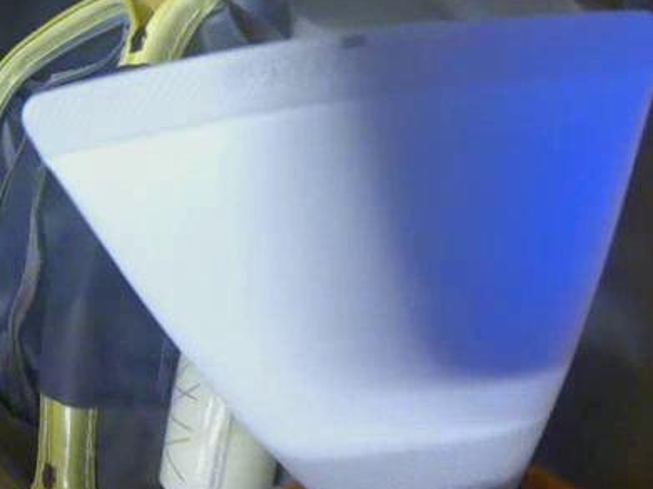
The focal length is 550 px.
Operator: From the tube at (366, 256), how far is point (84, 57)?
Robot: 29.8 cm
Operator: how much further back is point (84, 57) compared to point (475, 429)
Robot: 20.3 cm
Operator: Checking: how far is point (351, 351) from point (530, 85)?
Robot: 4.0 cm
